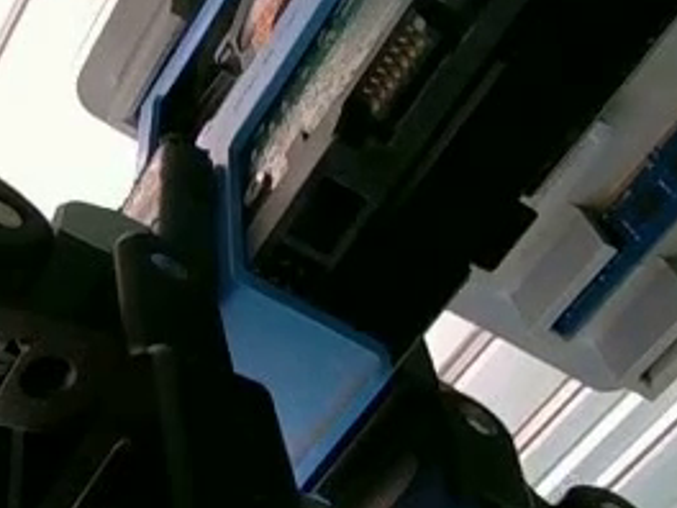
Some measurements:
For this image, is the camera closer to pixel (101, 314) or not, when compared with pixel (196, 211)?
yes
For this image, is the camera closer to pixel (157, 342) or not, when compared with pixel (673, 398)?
yes
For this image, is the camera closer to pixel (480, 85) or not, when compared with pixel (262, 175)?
yes
